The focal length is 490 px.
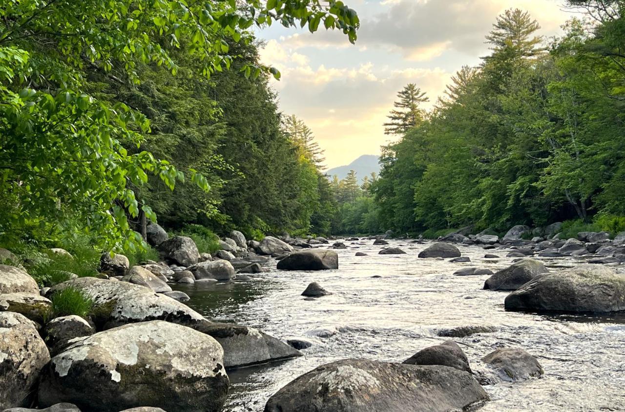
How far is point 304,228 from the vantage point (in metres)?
55.3

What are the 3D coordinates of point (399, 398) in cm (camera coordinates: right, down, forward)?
(76, 170, 431)

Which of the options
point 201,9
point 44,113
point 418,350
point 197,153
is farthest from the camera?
point 197,153

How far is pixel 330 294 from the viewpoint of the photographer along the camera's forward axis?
37.4 feet

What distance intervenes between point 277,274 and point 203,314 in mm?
7182

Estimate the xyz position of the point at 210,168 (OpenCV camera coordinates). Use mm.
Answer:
(-5358, -1979, 25703)

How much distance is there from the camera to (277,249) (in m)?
27.7

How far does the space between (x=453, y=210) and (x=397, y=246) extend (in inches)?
438

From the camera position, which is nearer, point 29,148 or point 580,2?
point 29,148

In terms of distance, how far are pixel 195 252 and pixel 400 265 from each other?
311 inches

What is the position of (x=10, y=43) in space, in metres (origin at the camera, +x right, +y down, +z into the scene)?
(-3.59, -1.93, 5.81)

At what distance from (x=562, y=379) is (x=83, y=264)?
362 inches

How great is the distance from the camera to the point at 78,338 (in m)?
5.04

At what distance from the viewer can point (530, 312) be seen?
28.7ft

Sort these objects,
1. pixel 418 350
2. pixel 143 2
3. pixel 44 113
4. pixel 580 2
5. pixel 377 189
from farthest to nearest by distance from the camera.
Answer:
1. pixel 377 189
2. pixel 580 2
3. pixel 418 350
4. pixel 143 2
5. pixel 44 113

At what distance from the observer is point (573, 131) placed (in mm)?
28562

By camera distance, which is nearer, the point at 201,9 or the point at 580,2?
the point at 201,9

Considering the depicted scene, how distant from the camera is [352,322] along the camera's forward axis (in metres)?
8.24

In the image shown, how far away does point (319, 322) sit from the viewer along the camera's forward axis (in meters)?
8.27

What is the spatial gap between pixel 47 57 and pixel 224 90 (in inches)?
845

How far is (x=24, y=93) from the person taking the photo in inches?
152

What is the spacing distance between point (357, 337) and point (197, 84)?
1742 cm
